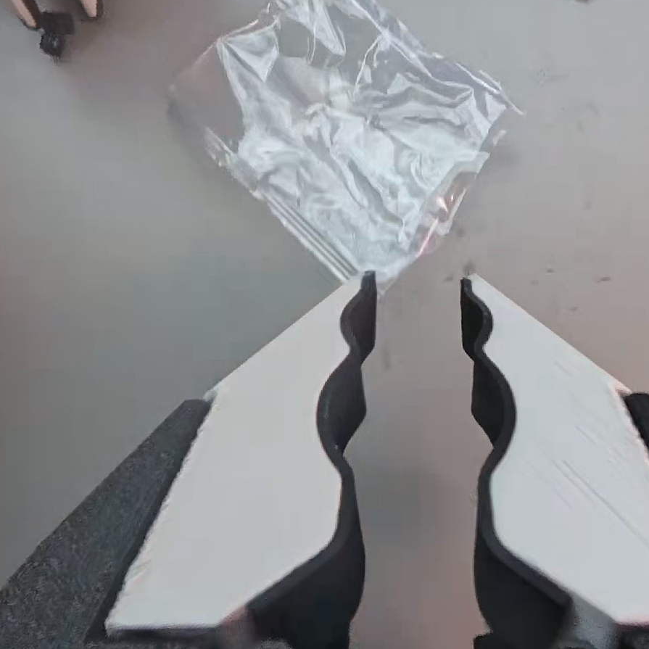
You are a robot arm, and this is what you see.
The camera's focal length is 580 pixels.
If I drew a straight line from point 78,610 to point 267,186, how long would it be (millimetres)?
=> 158 mm
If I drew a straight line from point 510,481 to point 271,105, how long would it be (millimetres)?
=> 175 mm
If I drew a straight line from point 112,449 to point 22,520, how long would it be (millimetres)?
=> 32 mm
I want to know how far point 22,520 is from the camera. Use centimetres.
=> 19 cm
